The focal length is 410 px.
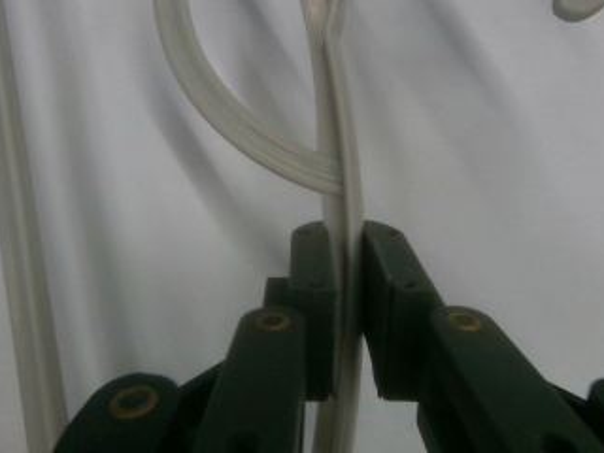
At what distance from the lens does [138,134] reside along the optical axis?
0.464 feet

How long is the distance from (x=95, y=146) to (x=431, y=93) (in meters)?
0.124

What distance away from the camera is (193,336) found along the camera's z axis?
134 millimetres

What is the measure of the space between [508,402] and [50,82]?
0.161 meters

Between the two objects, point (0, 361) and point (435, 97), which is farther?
point (435, 97)

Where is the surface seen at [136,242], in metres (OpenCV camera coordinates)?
(-0.055, 0.005, 0.136)

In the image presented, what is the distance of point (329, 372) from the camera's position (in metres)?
0.073

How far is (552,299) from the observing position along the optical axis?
0.498 ft

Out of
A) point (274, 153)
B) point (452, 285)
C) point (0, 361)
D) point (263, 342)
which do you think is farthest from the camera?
point (452, 285)

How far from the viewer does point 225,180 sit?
0.143 metres

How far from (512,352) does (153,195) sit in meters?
0.117

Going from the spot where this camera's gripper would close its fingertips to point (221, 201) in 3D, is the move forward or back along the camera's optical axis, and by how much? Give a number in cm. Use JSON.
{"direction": "forward", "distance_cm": 2.9}

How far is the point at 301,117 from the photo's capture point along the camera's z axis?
14.9 centimetres

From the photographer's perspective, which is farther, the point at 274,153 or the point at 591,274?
the point at 591,274

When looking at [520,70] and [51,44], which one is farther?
[520,70]

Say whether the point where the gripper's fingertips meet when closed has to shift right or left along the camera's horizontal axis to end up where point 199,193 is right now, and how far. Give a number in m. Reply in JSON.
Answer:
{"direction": "left", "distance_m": 0.045}

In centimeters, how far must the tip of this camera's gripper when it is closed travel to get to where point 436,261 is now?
5.3

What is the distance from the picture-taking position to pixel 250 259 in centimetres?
14.0

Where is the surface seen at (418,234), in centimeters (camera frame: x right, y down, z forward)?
(4.2, 0.3, 14.9)

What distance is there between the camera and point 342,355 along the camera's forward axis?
0.088 m

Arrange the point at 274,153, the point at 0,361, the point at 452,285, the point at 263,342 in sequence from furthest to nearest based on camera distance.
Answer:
the point at 452,285 > the point at 0,361 > the point at 274,153 > the point at 263,342

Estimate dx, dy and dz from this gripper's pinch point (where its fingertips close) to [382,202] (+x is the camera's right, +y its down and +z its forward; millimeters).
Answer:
(19, -15, 37)

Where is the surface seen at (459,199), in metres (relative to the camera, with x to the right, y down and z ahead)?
(0.059, -0.010, 0.153)

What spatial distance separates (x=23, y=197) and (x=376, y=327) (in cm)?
11.3

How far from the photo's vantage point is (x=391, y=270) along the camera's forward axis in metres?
0.077

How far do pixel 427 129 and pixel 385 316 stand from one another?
0.102 m

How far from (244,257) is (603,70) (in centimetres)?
16.7
